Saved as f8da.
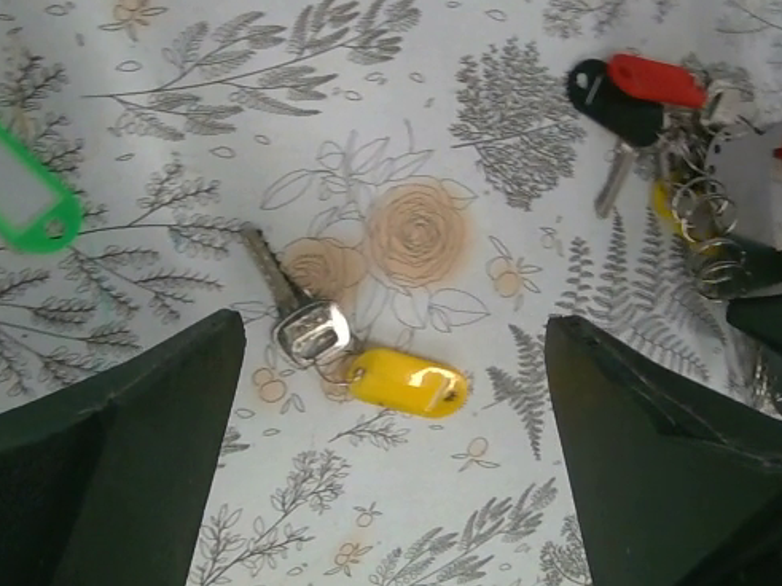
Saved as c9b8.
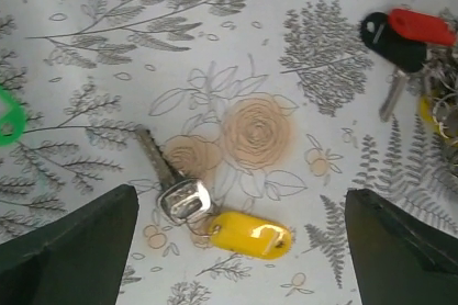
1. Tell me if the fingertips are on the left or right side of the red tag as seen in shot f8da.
left
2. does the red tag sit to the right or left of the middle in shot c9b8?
right
